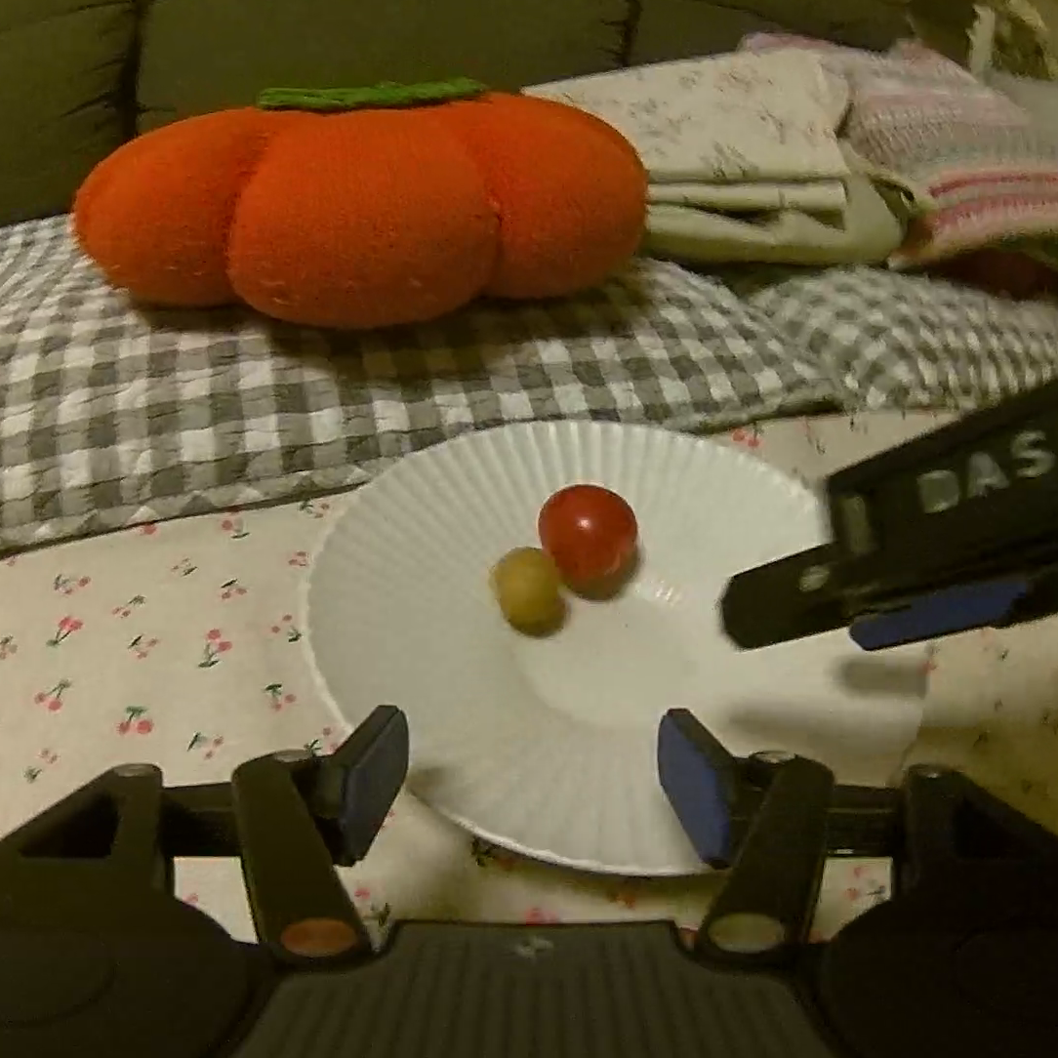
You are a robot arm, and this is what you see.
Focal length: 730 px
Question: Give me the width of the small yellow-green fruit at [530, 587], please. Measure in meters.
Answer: 0.025 m

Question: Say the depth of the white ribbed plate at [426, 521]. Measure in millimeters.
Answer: 273 mm

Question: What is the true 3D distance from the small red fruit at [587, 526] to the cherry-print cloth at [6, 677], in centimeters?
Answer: 23.6 cm

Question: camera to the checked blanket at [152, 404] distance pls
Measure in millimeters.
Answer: 300 mm

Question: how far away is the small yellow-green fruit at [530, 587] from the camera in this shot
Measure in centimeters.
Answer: 25.6 cm

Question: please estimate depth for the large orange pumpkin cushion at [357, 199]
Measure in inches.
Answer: 11.3 in

